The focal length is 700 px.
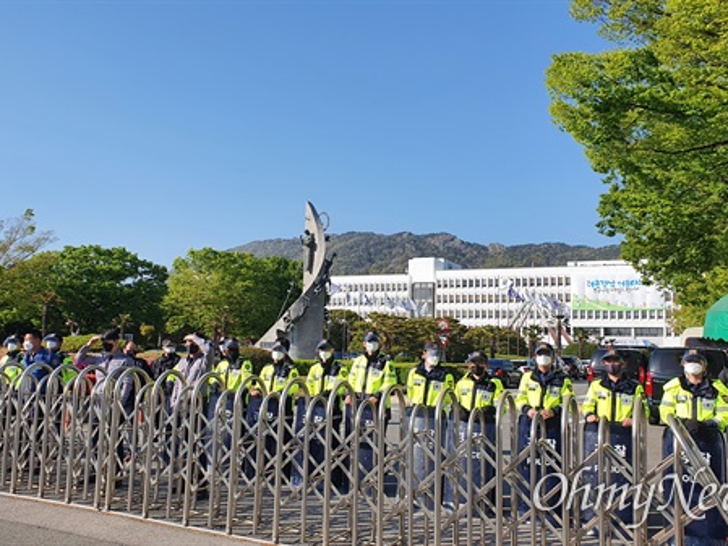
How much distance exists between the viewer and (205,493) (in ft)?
26.1

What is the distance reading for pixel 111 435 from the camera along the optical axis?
6.81 metres

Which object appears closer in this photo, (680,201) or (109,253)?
(680,201)

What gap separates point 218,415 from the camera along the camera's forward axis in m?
6.47

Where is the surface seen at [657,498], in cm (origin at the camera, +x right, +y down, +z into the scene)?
(204, 158, 504)

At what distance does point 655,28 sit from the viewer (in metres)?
14.0

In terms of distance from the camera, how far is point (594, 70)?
12.9 meters

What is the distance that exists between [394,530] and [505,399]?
1.99 meters

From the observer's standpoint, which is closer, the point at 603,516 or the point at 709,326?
the point at 603,516

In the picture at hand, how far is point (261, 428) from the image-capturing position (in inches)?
245

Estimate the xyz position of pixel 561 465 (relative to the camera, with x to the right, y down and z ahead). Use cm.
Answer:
(153, 150, 555)

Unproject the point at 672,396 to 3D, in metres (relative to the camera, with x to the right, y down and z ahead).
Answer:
(2.79, 1.12, 6.56)

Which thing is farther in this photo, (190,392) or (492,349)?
(492,349)

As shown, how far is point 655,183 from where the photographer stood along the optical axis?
14962mm

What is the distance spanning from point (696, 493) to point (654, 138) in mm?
8888

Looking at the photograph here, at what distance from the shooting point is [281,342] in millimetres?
9683

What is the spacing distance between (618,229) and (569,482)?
1358 centimetres

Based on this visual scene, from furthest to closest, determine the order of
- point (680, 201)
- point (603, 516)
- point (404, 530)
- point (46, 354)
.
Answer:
1. point (680, 201)
2. point (46, 354)
3. point (404, 530)
4. point (603, 516)

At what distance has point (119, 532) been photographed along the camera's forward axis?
20.3 ft

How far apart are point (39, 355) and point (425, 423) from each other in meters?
5.76

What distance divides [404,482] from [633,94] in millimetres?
9293

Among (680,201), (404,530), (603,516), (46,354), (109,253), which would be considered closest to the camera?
(603,516)

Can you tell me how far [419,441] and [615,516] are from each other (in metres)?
1.61
